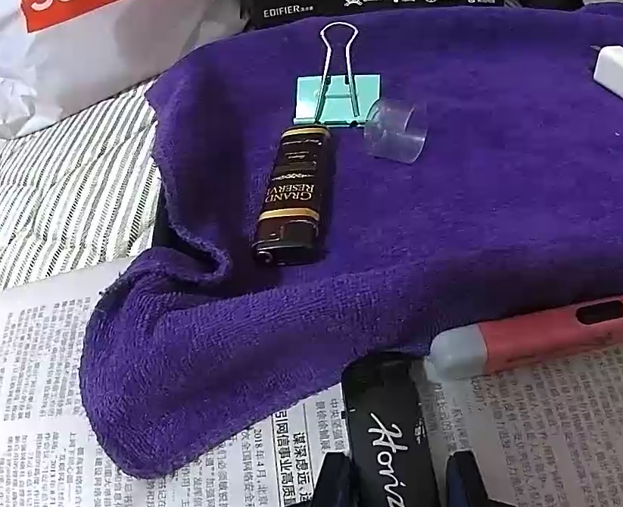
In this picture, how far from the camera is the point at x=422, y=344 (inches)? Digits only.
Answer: 5.0
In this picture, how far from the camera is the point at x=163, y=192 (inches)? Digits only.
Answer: 6.3
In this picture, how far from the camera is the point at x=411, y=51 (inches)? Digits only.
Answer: 10.2
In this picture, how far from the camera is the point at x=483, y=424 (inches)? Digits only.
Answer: 4.7
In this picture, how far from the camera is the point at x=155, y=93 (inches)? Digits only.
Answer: 9.5
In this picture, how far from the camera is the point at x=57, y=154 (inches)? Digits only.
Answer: 11.3
